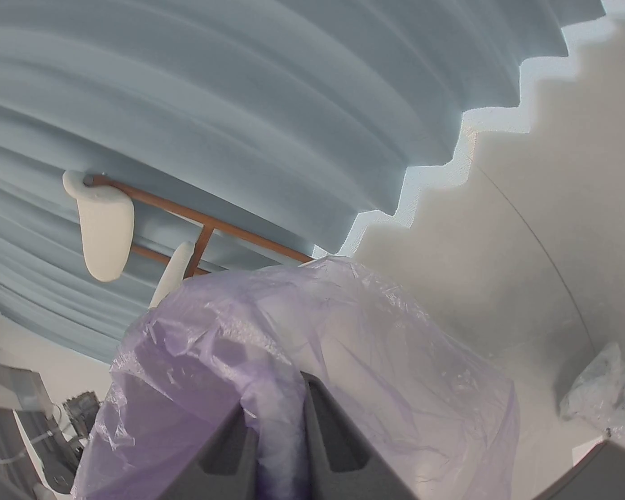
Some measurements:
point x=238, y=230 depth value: 24.7 in
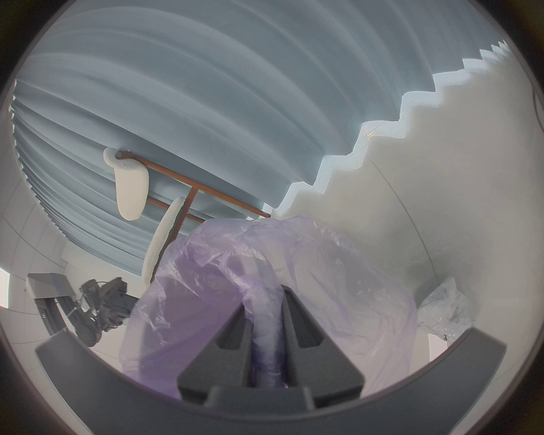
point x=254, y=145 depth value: 17.3 in
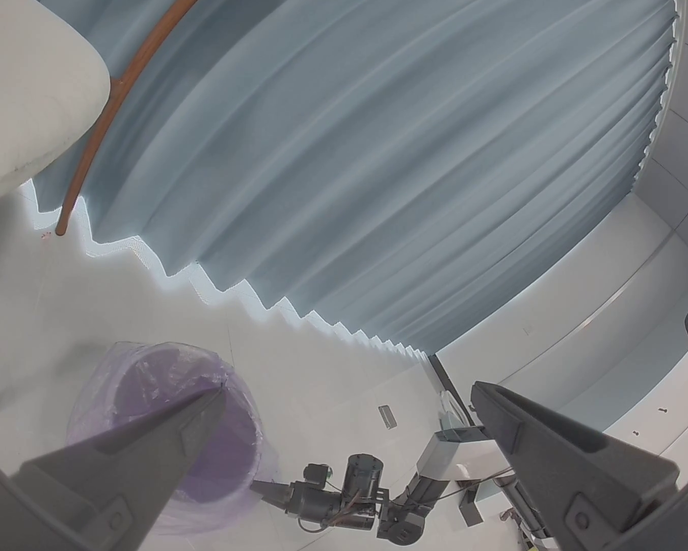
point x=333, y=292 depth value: 41.3 in
